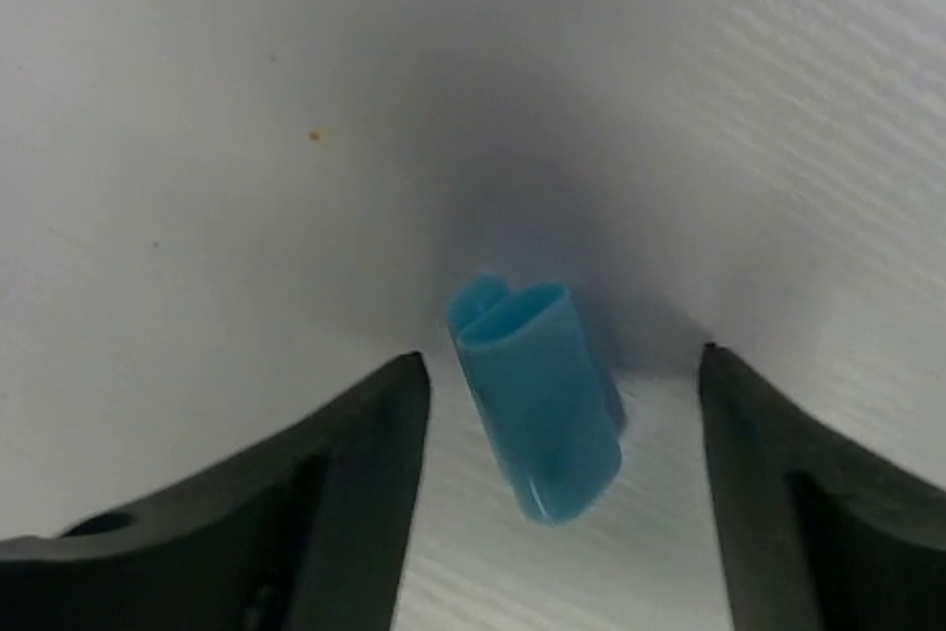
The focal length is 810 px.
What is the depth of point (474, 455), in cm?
16.7
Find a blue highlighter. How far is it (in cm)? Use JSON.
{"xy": [549, 404], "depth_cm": 13.7}
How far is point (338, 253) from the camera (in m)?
0.153
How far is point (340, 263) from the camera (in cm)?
15.4
